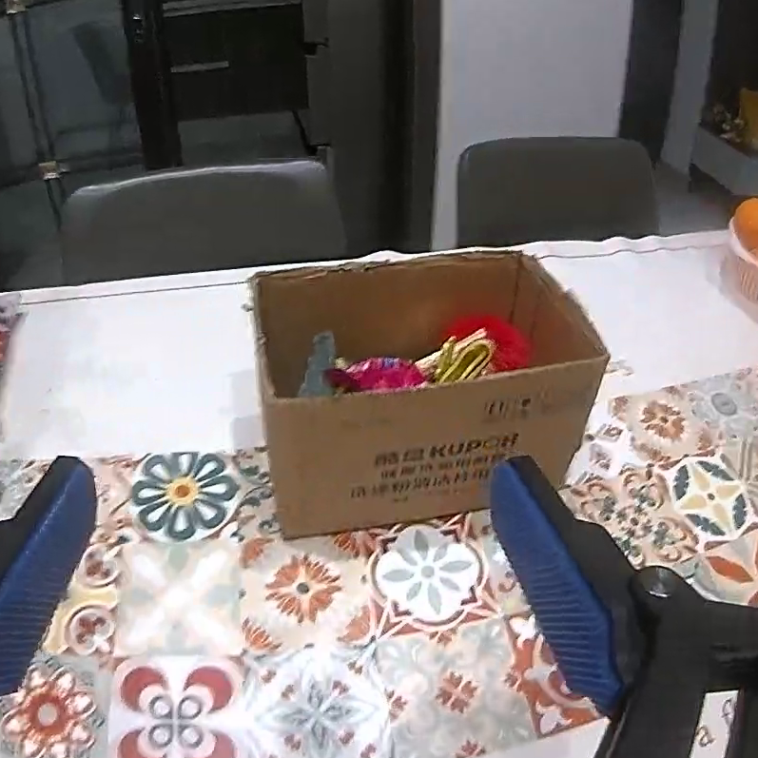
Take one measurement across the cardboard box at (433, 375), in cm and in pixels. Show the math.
True span ≈ 20.2 cm
Edges: (418, 257), (452, 513)
Span in pixels = √((452 − 418)² + (513 − 257)²) = 258 px
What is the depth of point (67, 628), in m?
0.362
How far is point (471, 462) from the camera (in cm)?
38.5
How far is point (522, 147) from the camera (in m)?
0.778
